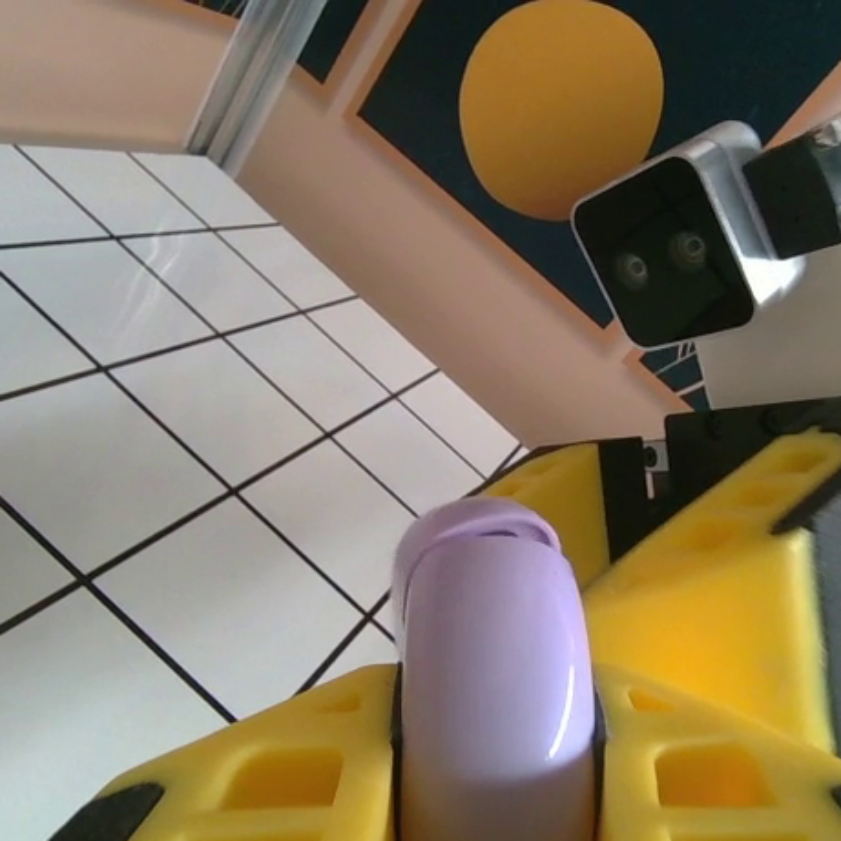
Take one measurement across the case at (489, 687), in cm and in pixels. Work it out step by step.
Actual span ≈ 1.8 cm
Edges: (401, 690), (591, 684)
Span in the image = √((591 − 401)² + (690 − 684)²) = 190 px
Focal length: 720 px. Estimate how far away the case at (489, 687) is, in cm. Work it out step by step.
Depth = focal length × actual span ÷ span in the image = 720 × 1.8 ÷ 190 = 6.8 cm
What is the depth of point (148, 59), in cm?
58.3
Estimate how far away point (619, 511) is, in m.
0.177
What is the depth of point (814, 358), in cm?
16.5
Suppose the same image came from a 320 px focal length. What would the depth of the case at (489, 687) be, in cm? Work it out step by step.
Depth = focal length × actual span ÷ span in the image = 320 × 1.8 ÷ 190 = 3.0 cm
